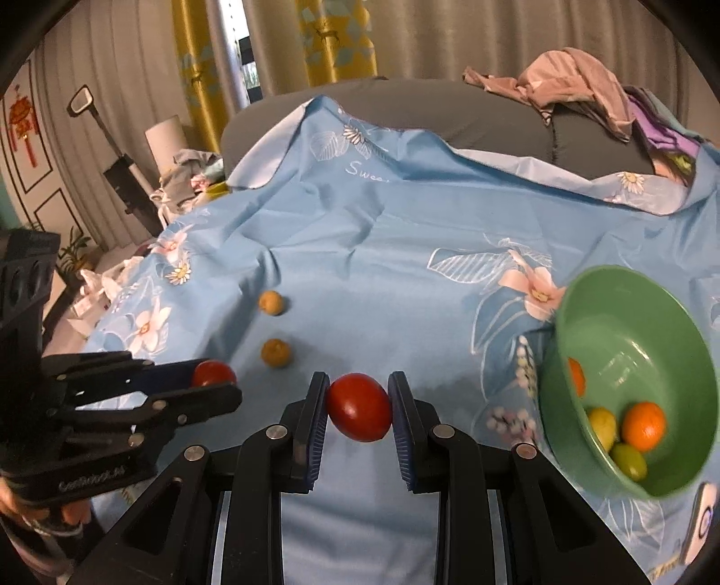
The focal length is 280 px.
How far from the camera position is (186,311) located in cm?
30.6

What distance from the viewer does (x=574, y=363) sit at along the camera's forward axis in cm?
16.5

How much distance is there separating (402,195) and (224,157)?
0.488m

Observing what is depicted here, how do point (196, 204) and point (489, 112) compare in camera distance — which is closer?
point (489, 112)

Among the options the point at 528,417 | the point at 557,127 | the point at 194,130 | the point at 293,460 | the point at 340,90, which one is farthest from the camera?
the point at 194,130

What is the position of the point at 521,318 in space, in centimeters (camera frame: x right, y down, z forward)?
(13.6, 0.8, 20.3)

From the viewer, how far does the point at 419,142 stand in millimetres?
418

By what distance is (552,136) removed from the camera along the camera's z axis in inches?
14.42

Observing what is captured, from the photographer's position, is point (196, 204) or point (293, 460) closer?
point (293, 460)

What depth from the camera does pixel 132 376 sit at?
0.386ft

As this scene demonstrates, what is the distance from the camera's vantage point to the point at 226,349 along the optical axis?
9.88 inches

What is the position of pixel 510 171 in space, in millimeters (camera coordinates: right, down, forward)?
(276, -249, 404)

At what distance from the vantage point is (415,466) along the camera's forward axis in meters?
0.068

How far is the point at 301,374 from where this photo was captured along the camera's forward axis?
0.778 feet

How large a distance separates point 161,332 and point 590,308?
478 millimetres

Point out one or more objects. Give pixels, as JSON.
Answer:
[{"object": "curtains", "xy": [335, 40]}, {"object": "green bowl", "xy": [630, 341]}]

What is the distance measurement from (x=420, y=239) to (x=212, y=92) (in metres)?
1.088

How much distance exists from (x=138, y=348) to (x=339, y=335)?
0.893ft
